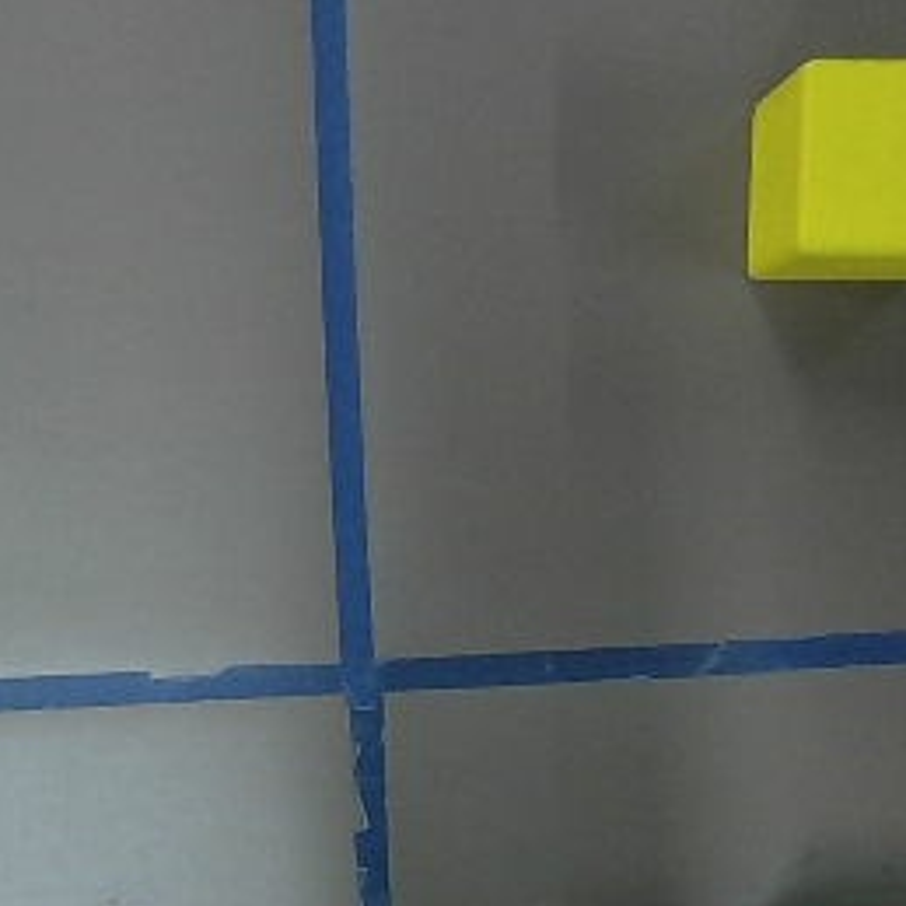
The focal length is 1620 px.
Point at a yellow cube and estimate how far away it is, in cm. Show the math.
Position in the image: (876, 148)
Edges: (872, 61), (872, 278)
Span in pixels = 278 - 61 = 217 px
Physical span: about 5.5 cm
Distance = focal length * physical span / span in pixels = 1620 * 5.5 / 217 = 41.1 cm
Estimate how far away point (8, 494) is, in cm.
48.0
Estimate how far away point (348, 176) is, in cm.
46.8
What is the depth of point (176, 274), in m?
0.472
